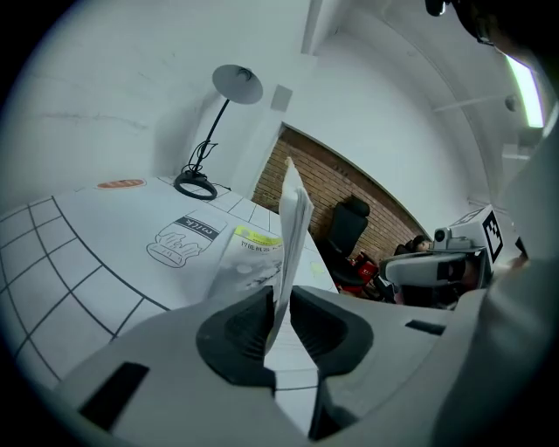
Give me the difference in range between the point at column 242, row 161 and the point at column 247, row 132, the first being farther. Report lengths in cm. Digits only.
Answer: 23.9
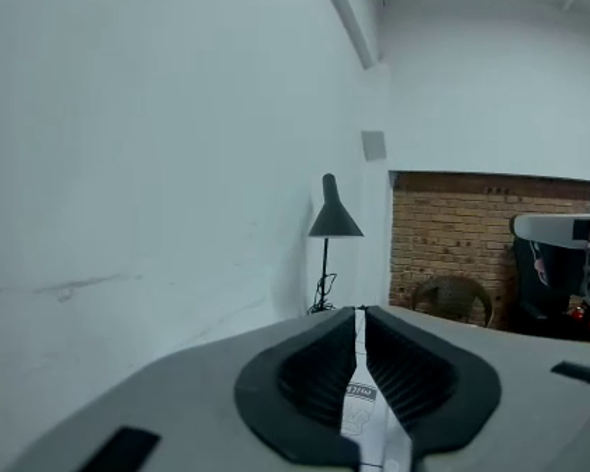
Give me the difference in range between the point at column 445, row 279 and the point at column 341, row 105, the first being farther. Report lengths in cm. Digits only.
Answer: 36.1
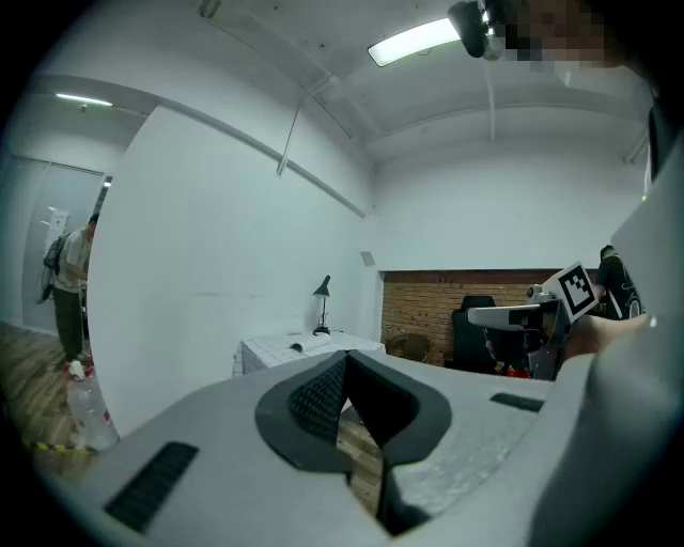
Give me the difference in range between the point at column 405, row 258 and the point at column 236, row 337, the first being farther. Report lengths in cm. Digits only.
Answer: 98.8
